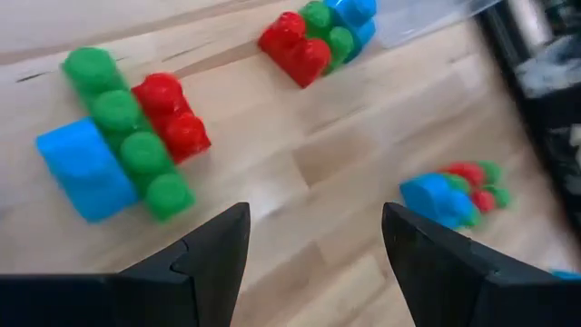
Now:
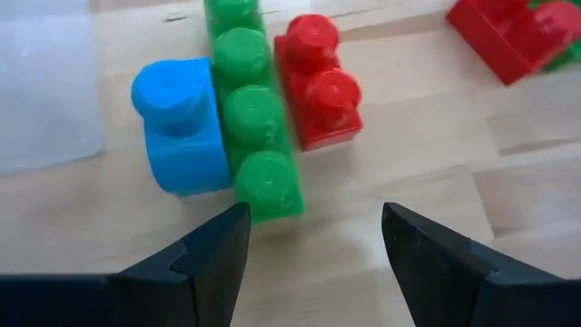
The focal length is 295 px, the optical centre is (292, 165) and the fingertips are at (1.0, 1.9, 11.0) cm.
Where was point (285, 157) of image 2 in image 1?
[174, 175]
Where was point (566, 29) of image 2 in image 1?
[321, 57]
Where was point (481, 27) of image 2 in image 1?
[279, 52]
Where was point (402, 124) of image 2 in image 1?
[239, 131]
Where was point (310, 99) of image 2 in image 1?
[173, 138]
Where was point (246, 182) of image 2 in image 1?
[154, 199]
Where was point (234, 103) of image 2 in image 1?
[127, 150]
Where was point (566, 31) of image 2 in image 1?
[322, 58]
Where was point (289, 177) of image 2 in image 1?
[181, 189]
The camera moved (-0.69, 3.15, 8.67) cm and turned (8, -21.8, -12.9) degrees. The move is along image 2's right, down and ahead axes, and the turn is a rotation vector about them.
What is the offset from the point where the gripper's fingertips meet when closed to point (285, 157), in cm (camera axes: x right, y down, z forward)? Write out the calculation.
In image 1: (174, 175)
Lens distortion: small
Corrected for the turn = (174, 175) rotated by (-8, 21.8, 12.9) degrees = (287, 202)
Parallax in y = 202 − 157 = 45 px
Pixels from centre = 202 − 165 = 37 px
Depth = (focal length × move down − pixels from centre × move ahead) ÷ parallax = (295 × 3.15 − 37 × 8.67) ÷ 45 = (929.25 − 320.79) ÷ 45 = 608.46 ÷ 45 = 13.5 cm
Right of the camera = (x − centre x) × depth ÷ focal length = (285 − 292) × 13.5 ÷ 295 = -0.3 cm
Down from the camera = (y − centre y) × depth ÷ focal length = (157 − 165) × 13.5 ÷ 295 = -0.4 cm
Offset = (right, down, depth) − fingertips = (-0.3, -0.4, 13.5) − (1.0, 1.9, 11.0) = (-1.3, -2.3, 2.5) cm
Between the fingers? no
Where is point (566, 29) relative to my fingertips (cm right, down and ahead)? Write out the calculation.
In image 1: (321, 57)
Lens distortion: small
Corrected for the turn = (321, 57) rotated by (-8, 21.8, 12.9) degrees = (463, 114)
Parallax in x = 463 − 566 = -103 px
Pixels from centre = 463 − 292 = 171 px
Depth = (focal length × move right − pixels from centre × move ahead) ÷ parallax = (295 × (-0.69) − 171 × 8.67) ÷ (-103) = (-203.55 − 1482.57) ÷ (-103) = -1686.12 ÷ (-103) = 16.4 cm
Right of the camera ≈ 15.4 cm
Down from the camera ≈ -7.6 cm
Offset = (right, down, depth) − fingertips = (15.4, -7.6, 16.4) − (1.0, 1.9, 11.0) = (14.4, -9.5, 5.4) cm
Between the fingers? no
